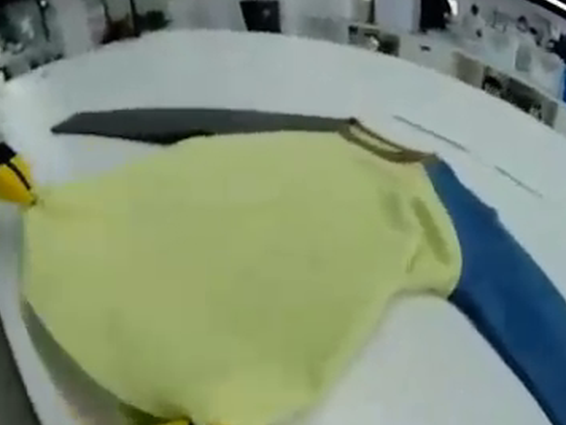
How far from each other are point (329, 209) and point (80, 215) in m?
0.221

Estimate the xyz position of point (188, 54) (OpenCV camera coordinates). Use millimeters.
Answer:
(-253, -489, 922)

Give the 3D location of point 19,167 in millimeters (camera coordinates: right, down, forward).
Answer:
(-230, -53, 236)

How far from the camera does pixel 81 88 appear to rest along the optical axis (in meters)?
0.713

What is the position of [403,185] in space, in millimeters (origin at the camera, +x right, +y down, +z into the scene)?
(124, -31, 332)

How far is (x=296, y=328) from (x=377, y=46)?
3.985m

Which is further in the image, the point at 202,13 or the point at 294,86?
the point at 202,13

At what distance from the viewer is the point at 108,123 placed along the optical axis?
47.0 centimetres

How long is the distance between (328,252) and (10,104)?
1.013 m

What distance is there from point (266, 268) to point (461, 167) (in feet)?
1.060

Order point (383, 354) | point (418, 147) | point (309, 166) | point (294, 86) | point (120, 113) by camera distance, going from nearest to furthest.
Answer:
point (383, 354)
point (309, 166)
point (418, 147)
point (120, 113)
point (294, 86)

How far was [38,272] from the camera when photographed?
0.680 ft

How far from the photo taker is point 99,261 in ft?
0.731

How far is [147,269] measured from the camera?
0.222 meters

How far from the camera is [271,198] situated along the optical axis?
301 millimetres

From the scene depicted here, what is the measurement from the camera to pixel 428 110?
1.901 ft

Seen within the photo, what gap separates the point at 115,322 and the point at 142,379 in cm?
4.8

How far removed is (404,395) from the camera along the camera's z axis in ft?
0.547

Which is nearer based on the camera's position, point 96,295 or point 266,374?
point 266,374

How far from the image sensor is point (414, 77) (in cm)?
81.3

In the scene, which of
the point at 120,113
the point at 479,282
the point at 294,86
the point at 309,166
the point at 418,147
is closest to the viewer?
the point at 479,282

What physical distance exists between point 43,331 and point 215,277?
0.421 feet

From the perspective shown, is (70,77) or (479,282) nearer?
(479,282)
